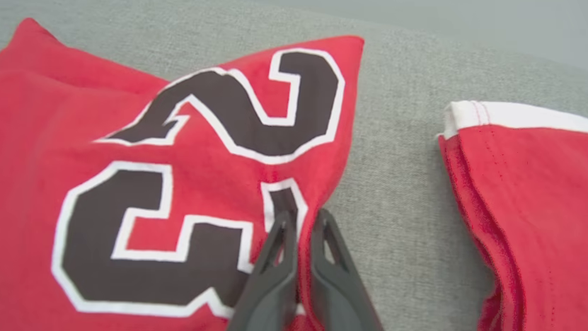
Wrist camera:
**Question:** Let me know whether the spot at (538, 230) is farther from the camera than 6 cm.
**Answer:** yes

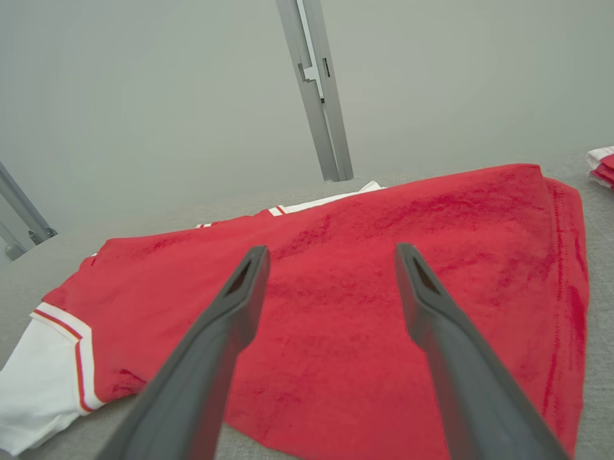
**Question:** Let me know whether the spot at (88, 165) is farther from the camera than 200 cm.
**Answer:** no

